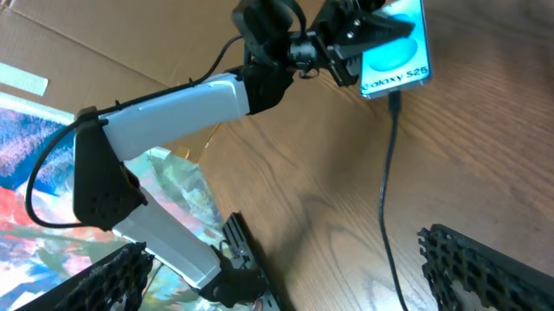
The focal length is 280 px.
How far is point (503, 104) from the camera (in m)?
0.39
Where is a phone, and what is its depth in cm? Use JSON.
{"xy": [395, 61], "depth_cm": 29.2}
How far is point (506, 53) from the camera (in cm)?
40.4
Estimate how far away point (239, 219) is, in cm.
71.6
